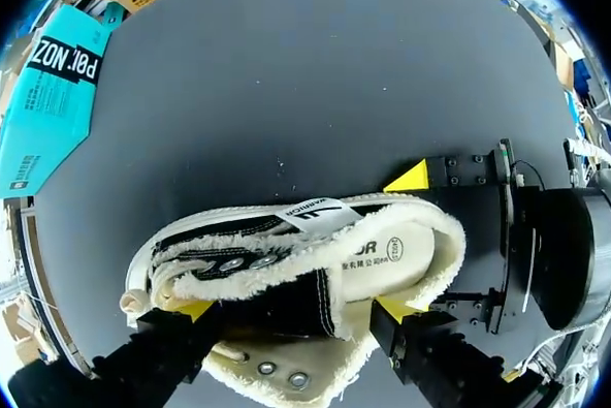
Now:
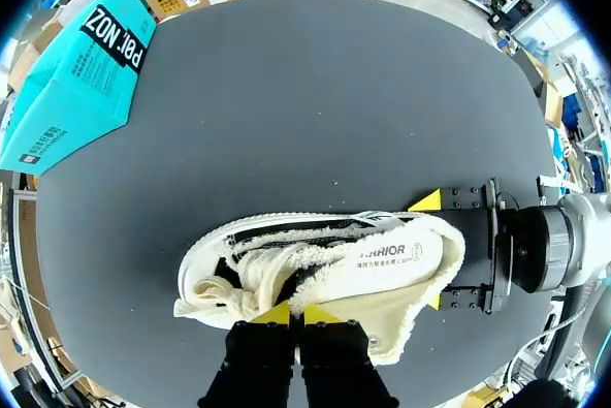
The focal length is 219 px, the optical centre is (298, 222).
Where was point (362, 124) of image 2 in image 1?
[315, 87]
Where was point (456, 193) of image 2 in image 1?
[451, 164]
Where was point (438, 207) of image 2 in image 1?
[424, 185]
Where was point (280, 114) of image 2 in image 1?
[216, 94]
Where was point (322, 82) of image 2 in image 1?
[264, 48]
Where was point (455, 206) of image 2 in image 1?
[450, 182]
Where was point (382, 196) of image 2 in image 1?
[346, 176]
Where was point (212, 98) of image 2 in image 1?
[153, 94]
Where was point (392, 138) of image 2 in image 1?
[357, 100]
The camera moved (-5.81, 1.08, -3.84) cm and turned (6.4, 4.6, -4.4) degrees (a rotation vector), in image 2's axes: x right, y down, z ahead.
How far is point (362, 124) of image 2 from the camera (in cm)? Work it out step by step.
Same point in image 1: (315, 87)
Lens distortion: too large to triangulate
Depth: about 20.3 cm
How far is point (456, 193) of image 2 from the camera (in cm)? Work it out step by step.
Same point in image 1: (451, 164)
Lens distortion: too large to triangulate
Depth: about 16.6 cm
